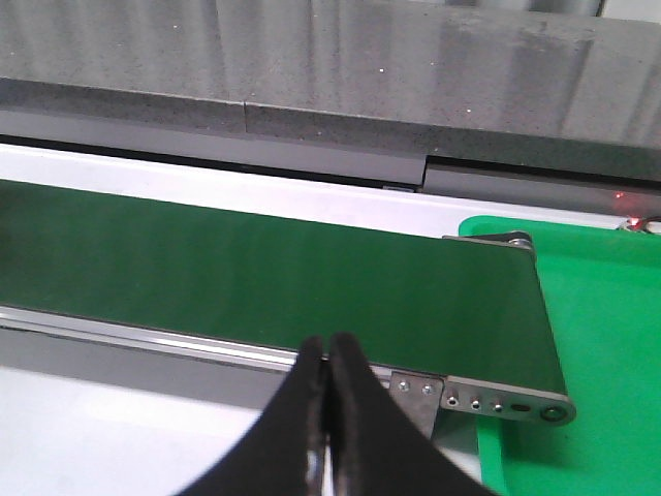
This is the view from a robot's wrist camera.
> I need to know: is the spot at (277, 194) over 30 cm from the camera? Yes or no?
Yes.
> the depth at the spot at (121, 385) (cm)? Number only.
39.7
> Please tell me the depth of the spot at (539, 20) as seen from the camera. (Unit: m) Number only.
0.982
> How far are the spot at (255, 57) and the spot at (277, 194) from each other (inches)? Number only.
9.2
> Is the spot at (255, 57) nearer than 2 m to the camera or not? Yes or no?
Yes.
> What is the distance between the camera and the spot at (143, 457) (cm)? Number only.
35.1
